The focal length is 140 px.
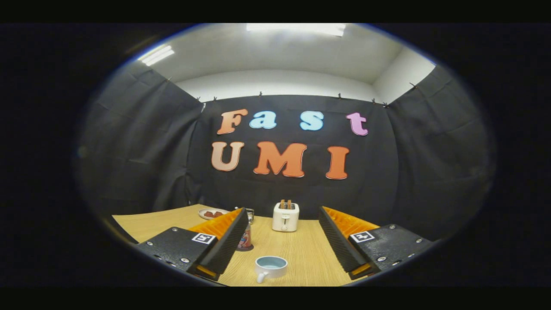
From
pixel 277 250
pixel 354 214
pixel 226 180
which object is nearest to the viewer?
pixel 277 250

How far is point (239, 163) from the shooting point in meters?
1.175

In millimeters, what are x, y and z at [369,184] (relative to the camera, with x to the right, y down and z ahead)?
(704, 212, 927)

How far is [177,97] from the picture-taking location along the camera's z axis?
3.311 ft

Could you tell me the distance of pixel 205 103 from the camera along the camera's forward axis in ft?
4.693

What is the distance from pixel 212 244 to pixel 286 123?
3.814 feet

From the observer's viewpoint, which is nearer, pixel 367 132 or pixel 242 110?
pixel 367 132

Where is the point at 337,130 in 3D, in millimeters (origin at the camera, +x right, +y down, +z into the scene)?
(473, -280, 1053)

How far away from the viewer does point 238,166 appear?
3.846ft

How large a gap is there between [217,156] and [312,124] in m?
0.921

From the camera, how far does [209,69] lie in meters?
1.419

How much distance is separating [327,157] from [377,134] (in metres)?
0.534

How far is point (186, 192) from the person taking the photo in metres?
1.254

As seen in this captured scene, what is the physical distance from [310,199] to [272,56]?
1.813 metres

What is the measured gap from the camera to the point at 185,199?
48.80 inches

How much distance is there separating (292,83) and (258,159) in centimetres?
105.6

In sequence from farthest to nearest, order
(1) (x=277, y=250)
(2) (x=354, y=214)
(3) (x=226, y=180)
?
1. (3) (x=226, y=180)
2. (2) (x=354, y=214)
3. (1) (x=277, y=250)

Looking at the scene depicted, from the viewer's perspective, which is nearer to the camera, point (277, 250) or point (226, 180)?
point (277, 250)

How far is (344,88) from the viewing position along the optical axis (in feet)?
4.272

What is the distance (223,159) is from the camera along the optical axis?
121.5 cm

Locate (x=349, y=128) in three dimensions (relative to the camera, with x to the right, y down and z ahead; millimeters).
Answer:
(581, -302, 1037)

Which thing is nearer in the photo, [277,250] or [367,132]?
[277,250]

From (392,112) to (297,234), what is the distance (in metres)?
1.438
